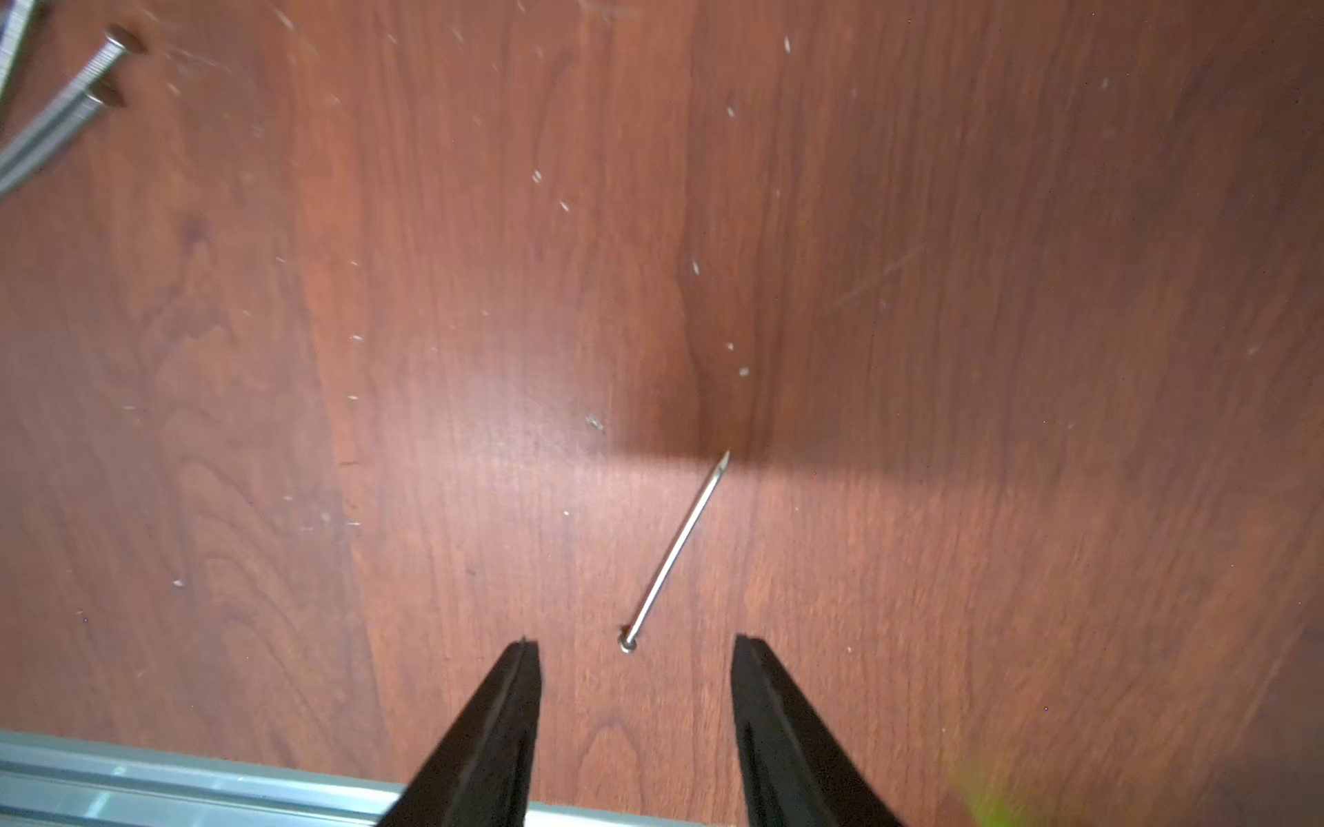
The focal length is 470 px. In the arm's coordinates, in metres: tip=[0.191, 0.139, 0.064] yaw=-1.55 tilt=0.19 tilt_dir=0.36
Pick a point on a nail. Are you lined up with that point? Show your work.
Nail: at (719, 469)
Spot straight below the gripper: (654, 518)
Offset right in the image ≈ 0.020 m
Offset up in the image ≈ 0.018 m
Image right, in the arm's axes = (cos(yaw), sin(yaw)) = (cos(-1.55), sin(-1.55)) = (0.021, -1.000)
Image up, in the arm's axes = (-sin(yaw), cos(yaw)) = (1.000, 0.021)
Move = offset right × image right + offset up × image up = 0.020 × (0.021, -1.000) + 0.018 × (1.000, 0.021) = (0.018, -0.020) m
New position = tip + move = (0.191, 0.139) + (0.018, -0.020) = (0.209, 0.119) m
Length of the move = √(0.018² + (-0.020)²) = 0.027 m
Lined up (within 0.02 m)? 0.027 ≥ 0.02, so no
